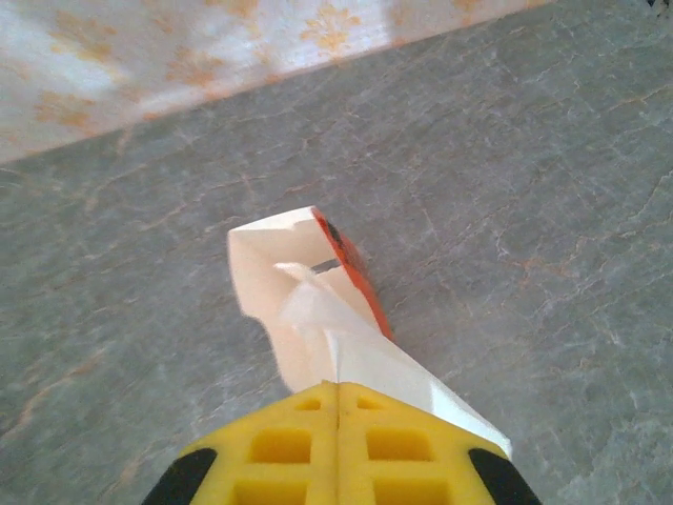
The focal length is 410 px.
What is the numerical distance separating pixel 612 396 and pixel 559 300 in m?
0.075

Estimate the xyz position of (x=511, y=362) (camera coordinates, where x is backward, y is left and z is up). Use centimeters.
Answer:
(-31.0, -12.9, -8.6)

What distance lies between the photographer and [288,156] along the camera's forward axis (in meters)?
0.403

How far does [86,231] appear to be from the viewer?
408mm

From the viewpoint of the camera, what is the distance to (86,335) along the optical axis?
369mm

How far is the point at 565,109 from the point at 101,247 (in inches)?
18.11

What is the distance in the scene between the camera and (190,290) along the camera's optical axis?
369 millimetres

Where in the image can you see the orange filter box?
(357,264)

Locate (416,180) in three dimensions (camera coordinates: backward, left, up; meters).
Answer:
(-0.374, -0.069, 0.062)

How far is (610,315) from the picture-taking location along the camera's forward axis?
311 mm

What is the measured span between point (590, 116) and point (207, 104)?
0.380 metres

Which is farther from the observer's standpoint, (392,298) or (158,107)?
(158,107)

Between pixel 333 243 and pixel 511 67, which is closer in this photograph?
pixel 333 243

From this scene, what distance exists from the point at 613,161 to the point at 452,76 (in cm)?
16.7

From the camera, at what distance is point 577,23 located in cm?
40.8

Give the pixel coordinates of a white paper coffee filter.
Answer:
(363,352)

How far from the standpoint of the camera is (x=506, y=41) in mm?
413

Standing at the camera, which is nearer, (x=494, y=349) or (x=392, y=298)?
(x=494, y=349)

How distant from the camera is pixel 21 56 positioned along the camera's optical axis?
360mm
